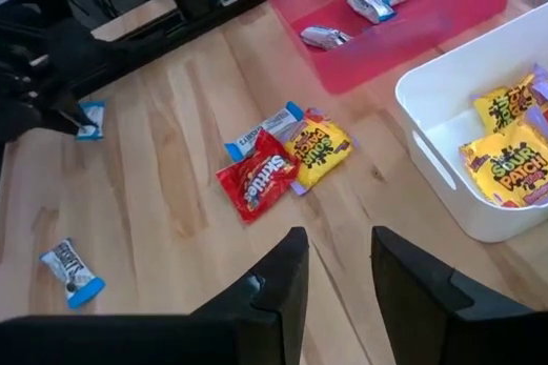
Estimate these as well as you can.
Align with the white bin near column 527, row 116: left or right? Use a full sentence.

To bring the tool in line with the white bin near column 527, row 116, nudge it right.

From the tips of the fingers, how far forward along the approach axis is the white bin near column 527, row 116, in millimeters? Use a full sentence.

The remaining forward travel before the fingers are even with the white bin near column 527, row 116 is 188 millimeters.

